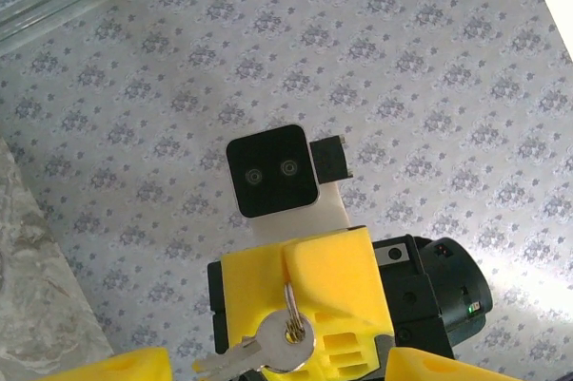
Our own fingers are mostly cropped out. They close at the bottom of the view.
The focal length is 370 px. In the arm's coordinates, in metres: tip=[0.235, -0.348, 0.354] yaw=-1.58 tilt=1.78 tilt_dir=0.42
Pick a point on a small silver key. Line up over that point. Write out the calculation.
Small silver key: pixel (269, 351)
Spot straight below the gripper: (278, 368)
Error right in the image ≈ -0.005 m
Error up in the image ≈ -0.001 m
Image right, in the arm's axes = (cos(yaw), sin(yaw)) = (cos(-1.58), sin(-1.58)) = (-0.009, -1.000)
Image up, in the arm's axes = (-sin(yaw), cos(yaw)) = (1.000, -0.009)
Move = error right × image right + error up × image up = -0.005 × (-0.009, -1.000) + (-0.001) × (1.000, -0.009) = (-0.001, 0.005) m
New position = tip + move = (0.235, -0.348) + (-0.001, 0.005) = (0.234, -0.343) m
Length of the move = √((-0.001)² + 0.005²) = 0.005 m
Lined up before the move (within 0.02 m)? 0.005 < 0.02, so yes
